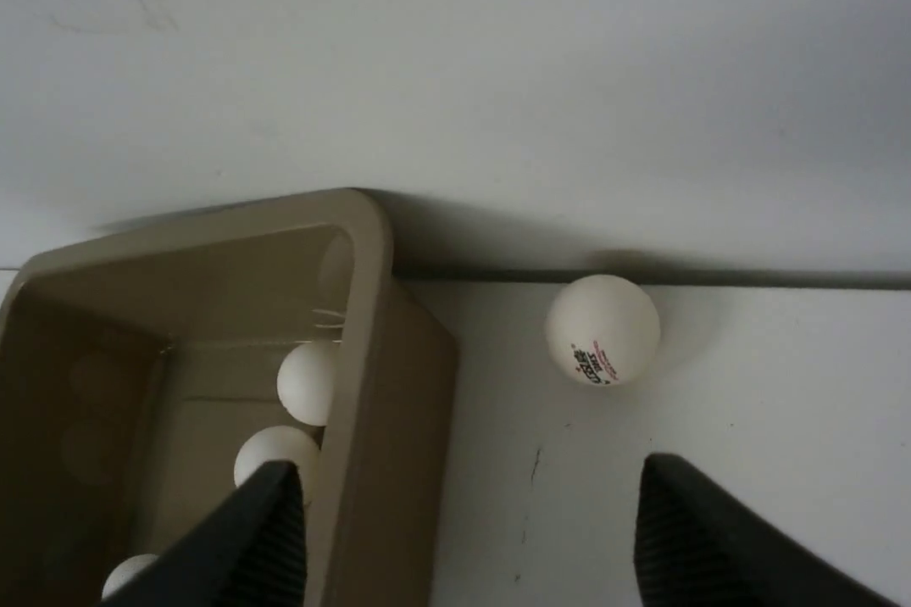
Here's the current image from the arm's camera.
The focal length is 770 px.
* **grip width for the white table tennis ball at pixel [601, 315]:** 39 millimetres
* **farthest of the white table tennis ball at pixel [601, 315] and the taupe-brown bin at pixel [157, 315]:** the taupe-brown bin
